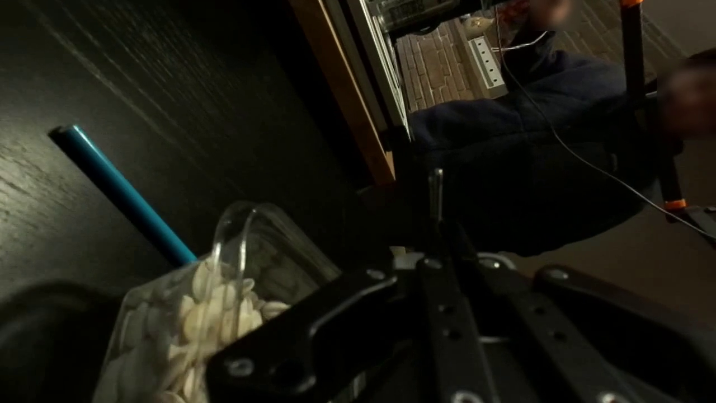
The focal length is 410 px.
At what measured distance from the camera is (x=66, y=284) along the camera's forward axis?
0.496 feet

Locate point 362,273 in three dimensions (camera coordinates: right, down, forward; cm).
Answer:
(0.0, 2.1, 12.0)

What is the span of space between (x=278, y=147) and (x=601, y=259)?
66.18 inches

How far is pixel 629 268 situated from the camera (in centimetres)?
157.8

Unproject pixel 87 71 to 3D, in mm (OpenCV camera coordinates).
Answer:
(-123, -59, 185)

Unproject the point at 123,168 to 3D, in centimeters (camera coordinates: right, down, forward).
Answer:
(-11.0, -1.6, 19.1)

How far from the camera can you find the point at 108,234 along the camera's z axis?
0.174 meters

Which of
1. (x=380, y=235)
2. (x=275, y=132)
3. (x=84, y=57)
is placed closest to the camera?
(x=84, y=57)

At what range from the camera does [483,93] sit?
2.896 meters

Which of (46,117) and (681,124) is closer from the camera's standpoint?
(46,117)

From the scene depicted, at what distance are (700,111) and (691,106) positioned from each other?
0.016 m

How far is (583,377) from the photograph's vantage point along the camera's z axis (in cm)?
7.4

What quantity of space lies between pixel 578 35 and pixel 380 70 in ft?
10.842

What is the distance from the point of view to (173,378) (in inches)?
5.24

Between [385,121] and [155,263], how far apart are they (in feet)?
1.387

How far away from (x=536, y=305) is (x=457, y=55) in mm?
3389

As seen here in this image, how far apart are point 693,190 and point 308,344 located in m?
0.983

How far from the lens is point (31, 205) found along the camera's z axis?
14.6cm

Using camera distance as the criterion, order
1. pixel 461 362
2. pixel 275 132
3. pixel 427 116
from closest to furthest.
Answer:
pixel 461 362 → pixel 275 132 → pixel 427 116

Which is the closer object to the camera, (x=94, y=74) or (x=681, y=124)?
(x=94, y=74)

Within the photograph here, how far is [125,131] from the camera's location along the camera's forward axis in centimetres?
19.8

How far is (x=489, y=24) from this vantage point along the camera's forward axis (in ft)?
10.780

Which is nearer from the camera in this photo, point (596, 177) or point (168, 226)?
point (168, 226)
